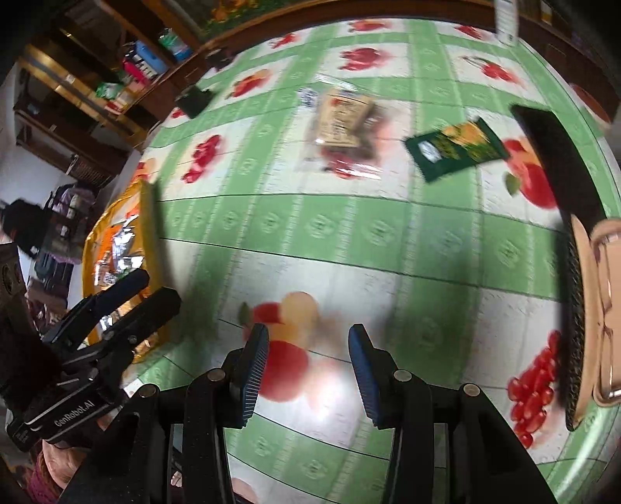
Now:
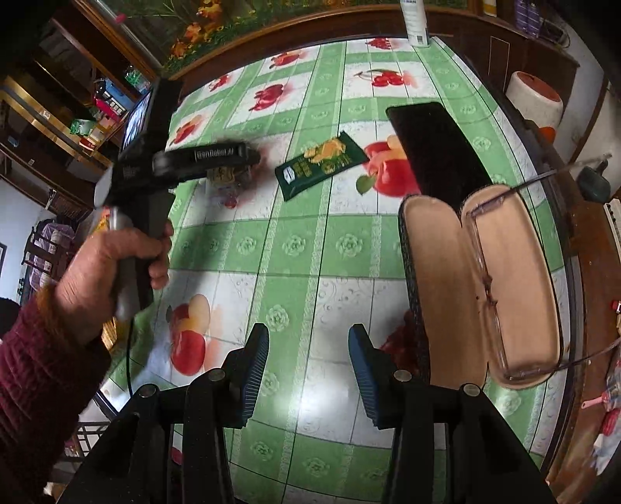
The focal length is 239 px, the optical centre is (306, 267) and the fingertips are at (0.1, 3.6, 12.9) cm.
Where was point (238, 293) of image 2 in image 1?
[370, 297]
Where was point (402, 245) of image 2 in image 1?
[571, 267]
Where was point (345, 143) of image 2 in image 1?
[484, 131]
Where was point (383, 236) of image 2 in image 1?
[536, 248]
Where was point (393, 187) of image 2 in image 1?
[536, 194]
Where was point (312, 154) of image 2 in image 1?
[453, 133]
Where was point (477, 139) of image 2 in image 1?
[587, 163]
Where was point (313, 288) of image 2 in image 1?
[473, 300]
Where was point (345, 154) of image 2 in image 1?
[490, 144]
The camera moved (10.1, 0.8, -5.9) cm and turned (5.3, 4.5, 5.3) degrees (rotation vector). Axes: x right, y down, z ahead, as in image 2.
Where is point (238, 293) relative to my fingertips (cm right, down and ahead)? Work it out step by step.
Match in image 1: (370, 297)
Lens distortion: small
With the camera's turn undone = (370, 297) rotated by (-5.3, -4.5, -5.3) degrees = (355, 314)
Disparity in x = 355 - 238 = 117 px
Pixels from centre = 355 - 306 = 49 px
Depth = (focal length × move right - pixels from centre × move ahead) / disparity = (239 × 10.1 - 49 × (-5.9)) / 117 = (2413.9 - (-289.1)) / 117 = 2703 / 117 = 23.1 cm
Right of the camera ≈ -6.8 cm
Down from the camera ≈ 2.6 cm
From the fingertips = (right, down, depth) - fingertips = (-6.8, 2.6, 23.1) - (0.1, 3.6, 12.9) = (-6.9, -1.0, 10.2) cm
Would the fingertips close on that exact spot? no
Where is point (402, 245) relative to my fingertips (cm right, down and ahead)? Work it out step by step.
Match in image 1: (571, 267)
Lens distortion: too large to triangulate
Estimated depth ≈ 15.0 cm
Right of the camera ≈ 6.4 cm
Down from the camera ≈ -1.5 cm
From the fingertips = (right, down, depth) - fingertips = (6.4, -1.5, 15.0) - (0.1, 3.6, 12.9) = (6.3, -5.1, 2.1) cm
Would the fingertips close on that exact spot? no
